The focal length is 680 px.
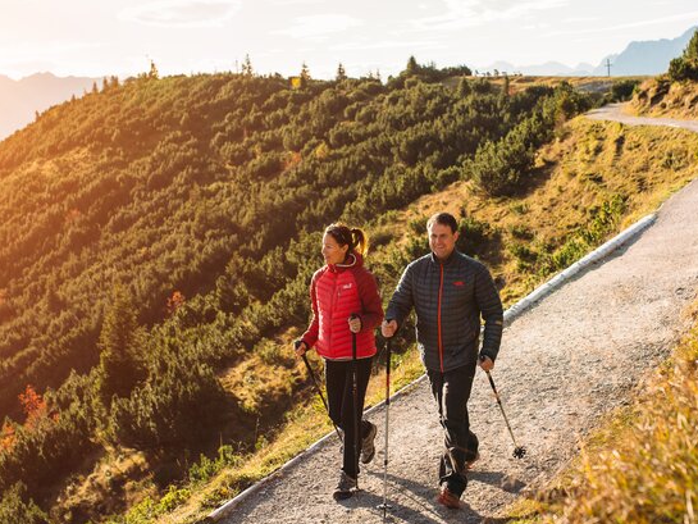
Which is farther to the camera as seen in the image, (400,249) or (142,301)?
(142,301)

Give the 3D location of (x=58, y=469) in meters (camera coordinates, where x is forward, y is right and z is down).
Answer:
(23.93, -9.81, 6.94)

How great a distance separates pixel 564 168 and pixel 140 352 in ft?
58.0

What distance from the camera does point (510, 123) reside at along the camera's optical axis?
43.3m

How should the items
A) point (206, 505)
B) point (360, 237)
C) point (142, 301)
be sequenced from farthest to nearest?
point (142, 301) → point (206, 505) → point (360, 237)

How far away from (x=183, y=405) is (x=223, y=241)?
25.3 m

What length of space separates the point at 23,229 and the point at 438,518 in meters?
65.7

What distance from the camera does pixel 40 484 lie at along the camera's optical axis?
77.4 ft

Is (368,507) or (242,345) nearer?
(368,507)

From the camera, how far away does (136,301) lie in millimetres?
42287

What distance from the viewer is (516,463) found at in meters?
6.59

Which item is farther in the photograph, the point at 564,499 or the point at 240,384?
the point at 240,384

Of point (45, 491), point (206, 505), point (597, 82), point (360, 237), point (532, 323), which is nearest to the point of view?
point (360, 237)

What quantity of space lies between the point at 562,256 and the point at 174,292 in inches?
1200

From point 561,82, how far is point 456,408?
56.9 metres

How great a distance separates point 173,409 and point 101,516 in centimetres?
300

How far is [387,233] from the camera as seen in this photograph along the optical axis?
2671cm

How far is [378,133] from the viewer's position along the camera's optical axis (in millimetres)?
51437

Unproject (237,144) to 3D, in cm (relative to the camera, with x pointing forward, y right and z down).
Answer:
(6462, -1067, -1135)

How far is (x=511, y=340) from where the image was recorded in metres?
10.5

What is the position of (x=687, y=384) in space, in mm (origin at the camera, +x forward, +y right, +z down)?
(4447, 2194, 790)

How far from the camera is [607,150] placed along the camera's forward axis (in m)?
22.2

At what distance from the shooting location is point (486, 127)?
43.0m
